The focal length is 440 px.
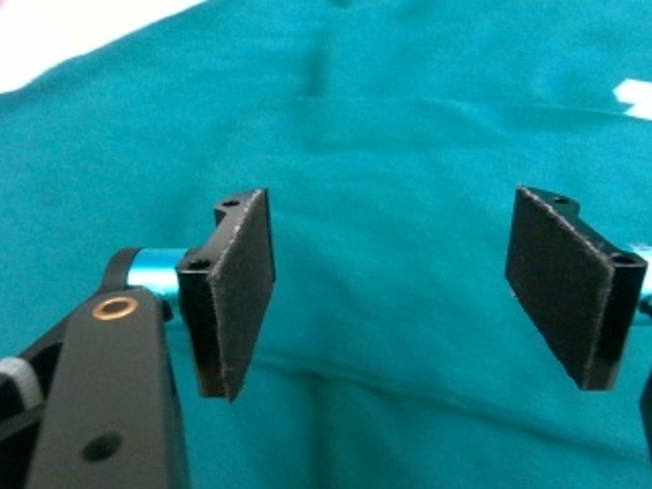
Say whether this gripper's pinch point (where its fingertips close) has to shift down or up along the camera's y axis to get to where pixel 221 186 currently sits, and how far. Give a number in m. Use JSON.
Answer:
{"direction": "up", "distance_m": 0.030}

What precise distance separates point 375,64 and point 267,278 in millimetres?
124

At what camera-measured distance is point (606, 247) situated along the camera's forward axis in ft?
0.257

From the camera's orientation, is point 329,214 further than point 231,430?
Yes

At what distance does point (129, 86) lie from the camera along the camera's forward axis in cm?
20.2

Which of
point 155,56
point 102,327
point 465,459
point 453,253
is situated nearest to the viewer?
point 102,327

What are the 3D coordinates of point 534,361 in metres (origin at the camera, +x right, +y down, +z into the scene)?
(0.061, 0.034, 0.124)

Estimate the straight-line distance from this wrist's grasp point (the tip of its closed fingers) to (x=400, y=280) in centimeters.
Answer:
2.9

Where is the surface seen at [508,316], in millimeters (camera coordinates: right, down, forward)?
(56, 22, 131)

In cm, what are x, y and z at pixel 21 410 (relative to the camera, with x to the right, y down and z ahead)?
(-4.7, 2.6, 7.1)

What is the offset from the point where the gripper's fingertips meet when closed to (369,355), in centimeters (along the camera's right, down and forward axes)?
(-0.3, 2.5, 2.1)

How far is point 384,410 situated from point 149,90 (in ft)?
0.545

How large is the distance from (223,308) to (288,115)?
4.72 inches

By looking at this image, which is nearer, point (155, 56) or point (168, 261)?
point (168, 261)

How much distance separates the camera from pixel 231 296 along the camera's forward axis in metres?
0.085

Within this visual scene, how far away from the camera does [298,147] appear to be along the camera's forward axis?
6.78 inches

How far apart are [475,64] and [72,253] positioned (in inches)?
6.88

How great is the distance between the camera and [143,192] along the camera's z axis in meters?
0.171

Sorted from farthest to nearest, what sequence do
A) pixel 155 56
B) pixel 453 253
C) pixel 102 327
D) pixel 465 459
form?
1. pixel 155 56
2. pixel 453 253
3. pixel 465 459
4. pixel 102 327

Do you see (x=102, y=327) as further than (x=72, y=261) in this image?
No

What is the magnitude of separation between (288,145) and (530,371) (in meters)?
0.116

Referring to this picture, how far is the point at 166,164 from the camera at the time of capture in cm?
17.8

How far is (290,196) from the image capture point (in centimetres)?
16.2

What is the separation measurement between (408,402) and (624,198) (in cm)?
10.0

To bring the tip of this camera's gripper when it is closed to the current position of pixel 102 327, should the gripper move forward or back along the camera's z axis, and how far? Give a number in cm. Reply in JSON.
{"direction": "back", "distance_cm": 4.2}

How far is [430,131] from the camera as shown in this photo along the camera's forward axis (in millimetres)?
166

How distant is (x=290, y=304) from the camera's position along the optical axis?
0.143m
